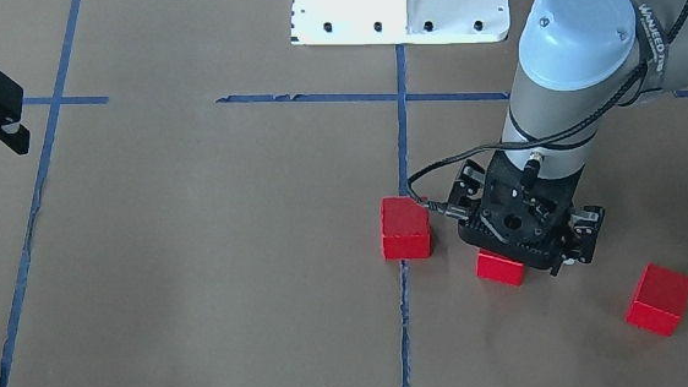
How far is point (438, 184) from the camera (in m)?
0.949
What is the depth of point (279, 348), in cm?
86.0
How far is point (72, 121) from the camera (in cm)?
96.2
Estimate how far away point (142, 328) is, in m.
0.863
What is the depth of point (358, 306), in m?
0.884
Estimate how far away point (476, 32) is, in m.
1.025
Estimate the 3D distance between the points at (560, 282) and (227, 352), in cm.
35.4
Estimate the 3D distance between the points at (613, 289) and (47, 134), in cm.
66.0
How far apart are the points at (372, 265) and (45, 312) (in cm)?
33.6
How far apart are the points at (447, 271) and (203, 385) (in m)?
0.275
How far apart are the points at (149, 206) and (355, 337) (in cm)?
27.5
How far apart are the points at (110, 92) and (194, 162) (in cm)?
13.6
